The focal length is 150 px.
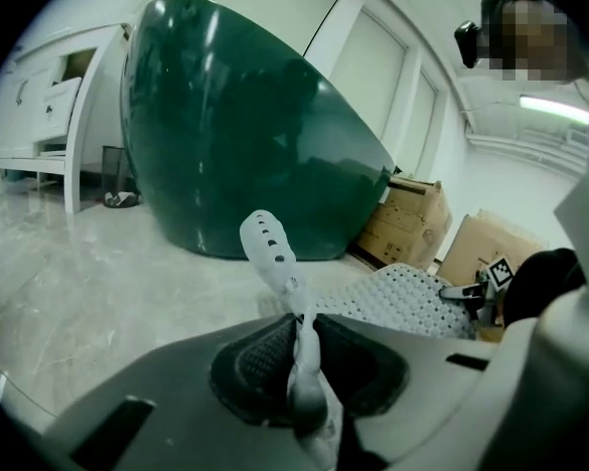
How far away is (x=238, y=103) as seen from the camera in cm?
22.7

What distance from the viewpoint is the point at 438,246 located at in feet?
2.772

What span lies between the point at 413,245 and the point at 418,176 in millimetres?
1597

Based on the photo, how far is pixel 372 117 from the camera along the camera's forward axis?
1132 mm

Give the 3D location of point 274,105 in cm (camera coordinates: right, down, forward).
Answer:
(-4.3, -26.7, 25.5)

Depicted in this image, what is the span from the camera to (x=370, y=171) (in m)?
0.491

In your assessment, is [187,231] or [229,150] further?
[187,231]

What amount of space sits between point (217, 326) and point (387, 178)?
0.775 m

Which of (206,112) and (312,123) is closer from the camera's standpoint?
(206,112)

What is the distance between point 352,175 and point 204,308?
0.545 m

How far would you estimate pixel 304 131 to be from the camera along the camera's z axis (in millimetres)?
313

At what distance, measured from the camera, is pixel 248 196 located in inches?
14.05

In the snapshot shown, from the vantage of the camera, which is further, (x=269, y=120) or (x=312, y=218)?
(x=312, y=218)

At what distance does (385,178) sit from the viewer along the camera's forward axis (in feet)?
1.883

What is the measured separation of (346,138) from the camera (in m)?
0.372

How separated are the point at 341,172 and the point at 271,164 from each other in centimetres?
22.4

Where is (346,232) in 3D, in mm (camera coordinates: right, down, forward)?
(231, -11, 648)
